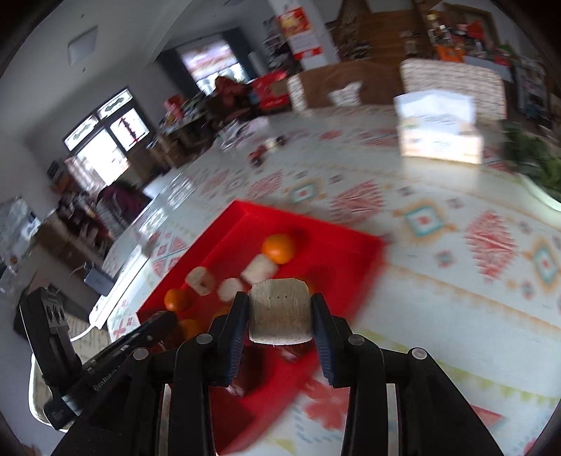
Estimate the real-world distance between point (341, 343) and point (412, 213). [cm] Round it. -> 21 centimetres
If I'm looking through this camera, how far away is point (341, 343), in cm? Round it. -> I'd say 8 centimetres.
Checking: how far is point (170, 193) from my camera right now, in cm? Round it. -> Roughly 63 centimetres.
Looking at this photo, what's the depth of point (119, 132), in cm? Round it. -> Maybe 336 centimetres.
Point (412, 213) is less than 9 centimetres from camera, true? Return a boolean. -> False
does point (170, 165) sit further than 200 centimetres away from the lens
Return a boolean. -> True
